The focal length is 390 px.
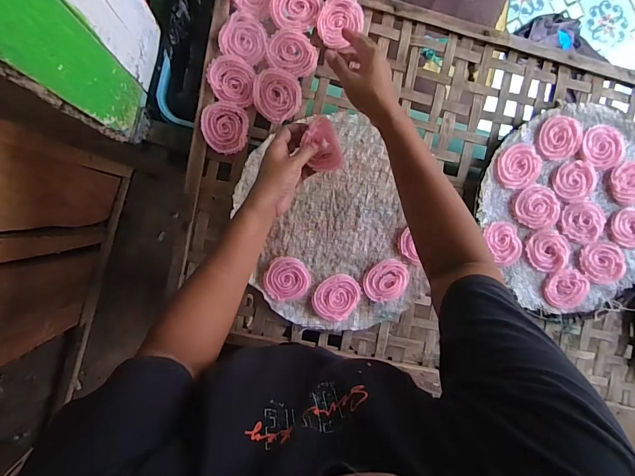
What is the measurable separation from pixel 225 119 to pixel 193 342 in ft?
1.187

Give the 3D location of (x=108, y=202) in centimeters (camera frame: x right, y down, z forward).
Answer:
(-69.6, -11.7, 128.6)

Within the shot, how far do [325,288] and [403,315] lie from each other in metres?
0.153

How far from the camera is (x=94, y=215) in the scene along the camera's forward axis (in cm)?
120.0

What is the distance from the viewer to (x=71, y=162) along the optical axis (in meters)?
0.966

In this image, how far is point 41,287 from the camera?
39.68 inches

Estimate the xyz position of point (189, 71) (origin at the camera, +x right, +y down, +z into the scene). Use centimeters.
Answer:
(-20.6, -26.8, 62.2)

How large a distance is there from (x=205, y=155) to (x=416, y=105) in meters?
0.370

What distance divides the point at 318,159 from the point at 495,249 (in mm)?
364

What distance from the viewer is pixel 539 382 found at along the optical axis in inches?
10.40

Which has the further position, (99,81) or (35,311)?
(35,311)

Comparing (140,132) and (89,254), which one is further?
(89,254)

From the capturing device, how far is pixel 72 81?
0.418 metres

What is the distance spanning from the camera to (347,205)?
66.7cm

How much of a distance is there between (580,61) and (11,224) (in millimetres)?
1142

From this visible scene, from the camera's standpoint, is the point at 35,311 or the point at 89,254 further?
the point at 89,254

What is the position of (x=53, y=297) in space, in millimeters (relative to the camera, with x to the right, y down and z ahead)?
(-747, 169, 1090)

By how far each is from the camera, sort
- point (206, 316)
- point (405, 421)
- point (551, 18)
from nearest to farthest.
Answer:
point (405, 421) → point (206, 316) → point (551, 18)

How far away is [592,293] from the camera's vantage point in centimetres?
70.1

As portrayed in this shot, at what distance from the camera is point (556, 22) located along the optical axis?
1.686 metres

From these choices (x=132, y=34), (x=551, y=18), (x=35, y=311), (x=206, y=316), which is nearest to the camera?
(x=206, y=316)

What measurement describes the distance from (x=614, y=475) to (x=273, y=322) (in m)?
0.517

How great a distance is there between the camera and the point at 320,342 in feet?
2.268
